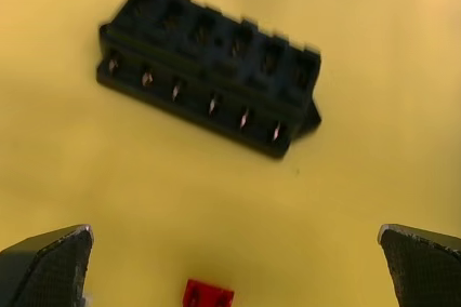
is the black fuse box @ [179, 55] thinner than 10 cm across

Yes

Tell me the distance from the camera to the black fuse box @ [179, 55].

17.0 cm

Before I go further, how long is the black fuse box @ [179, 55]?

9.9 cm

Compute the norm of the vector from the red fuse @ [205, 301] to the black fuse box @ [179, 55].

9.7 cm

